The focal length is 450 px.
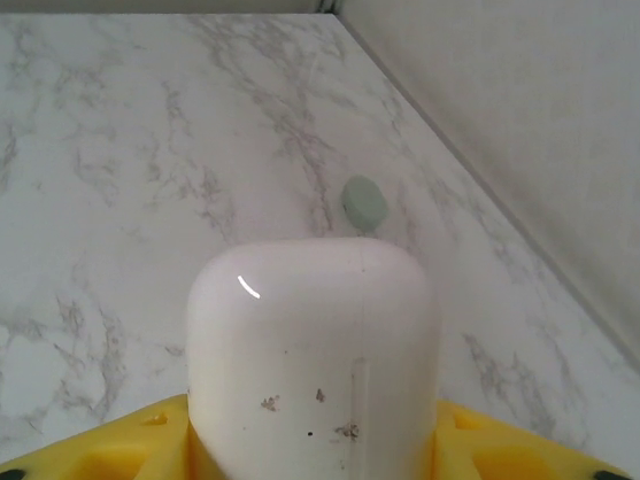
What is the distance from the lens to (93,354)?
0.328 m

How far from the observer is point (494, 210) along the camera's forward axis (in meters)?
0.574

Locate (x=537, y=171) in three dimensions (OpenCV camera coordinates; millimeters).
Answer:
(267, -84, 565)

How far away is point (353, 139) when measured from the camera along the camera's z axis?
0.572 meters

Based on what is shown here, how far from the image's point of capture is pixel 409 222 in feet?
1.686

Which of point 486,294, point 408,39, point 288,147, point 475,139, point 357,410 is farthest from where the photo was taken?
point 408,39

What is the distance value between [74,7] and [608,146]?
0.666 meters

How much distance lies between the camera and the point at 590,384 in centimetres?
45.3

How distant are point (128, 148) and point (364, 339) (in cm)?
44.7

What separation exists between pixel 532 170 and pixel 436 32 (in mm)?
238

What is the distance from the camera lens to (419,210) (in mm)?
531

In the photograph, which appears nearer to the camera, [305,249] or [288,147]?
[305,249]

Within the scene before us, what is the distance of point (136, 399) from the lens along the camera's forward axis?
0.319 metres

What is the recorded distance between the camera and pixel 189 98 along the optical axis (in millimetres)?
526

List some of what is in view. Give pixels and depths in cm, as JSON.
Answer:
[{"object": "white charging case", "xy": [315, 373], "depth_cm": 7.0}]

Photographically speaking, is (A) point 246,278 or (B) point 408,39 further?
(B) point 408,39

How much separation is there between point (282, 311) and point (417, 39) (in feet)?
2.257

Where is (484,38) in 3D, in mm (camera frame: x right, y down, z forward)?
(207, -254, 579)
